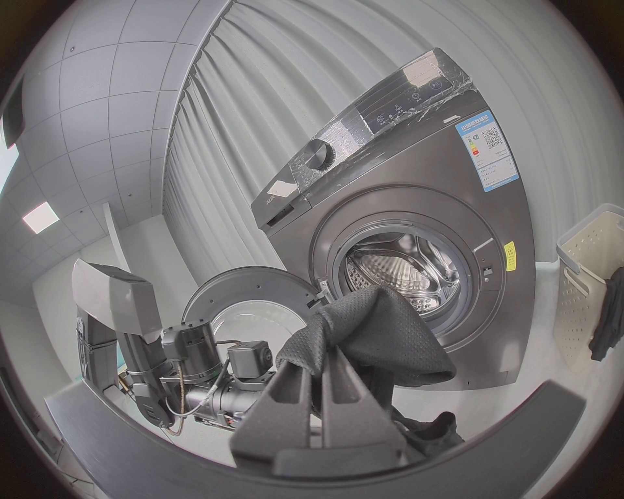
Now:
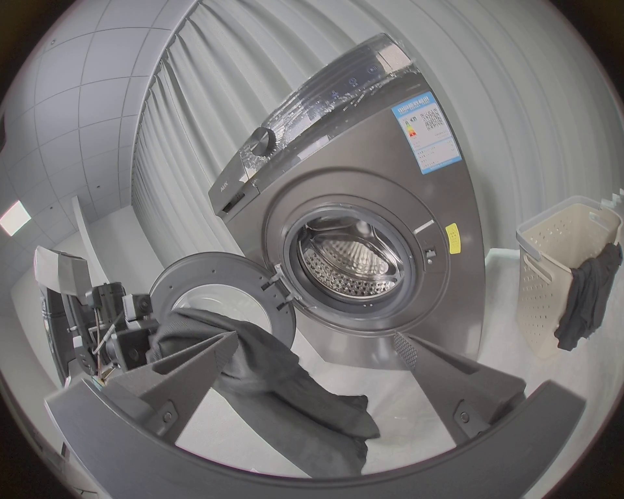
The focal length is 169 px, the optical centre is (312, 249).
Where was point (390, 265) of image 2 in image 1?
[432, 281]
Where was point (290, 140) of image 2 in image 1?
[350, 153]
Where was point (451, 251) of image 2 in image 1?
[508, 269]
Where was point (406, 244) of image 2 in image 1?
[465, 262]
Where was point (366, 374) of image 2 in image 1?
[404, 395]
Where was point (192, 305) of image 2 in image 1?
[229, 321]
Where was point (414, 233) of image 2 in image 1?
[474, 251]
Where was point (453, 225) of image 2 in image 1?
[511, 243]
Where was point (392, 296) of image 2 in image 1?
[443, 314]
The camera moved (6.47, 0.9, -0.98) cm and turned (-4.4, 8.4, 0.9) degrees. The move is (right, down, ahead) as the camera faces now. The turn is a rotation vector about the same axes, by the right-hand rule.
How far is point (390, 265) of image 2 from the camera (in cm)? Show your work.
Match in image 1: (432, 281)
Lens distortion: too large to triangulate
Depth by eye ≈ 64.3 cm
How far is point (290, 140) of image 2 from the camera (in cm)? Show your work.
Match in image 1: (350, 153)
Lens distortion: too large to triangulate
Depth by eye ≈ 27.2 cm
